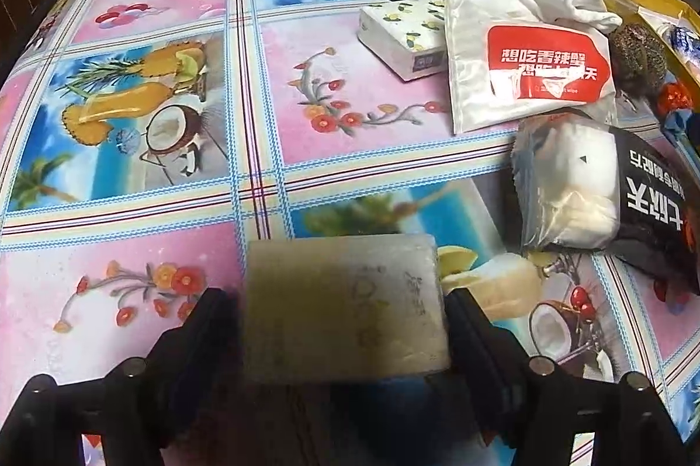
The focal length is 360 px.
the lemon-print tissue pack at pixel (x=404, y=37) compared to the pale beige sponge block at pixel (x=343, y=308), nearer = pale beige sponge block
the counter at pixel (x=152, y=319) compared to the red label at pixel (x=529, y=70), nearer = counter
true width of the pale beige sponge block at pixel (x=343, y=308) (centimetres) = 6.4
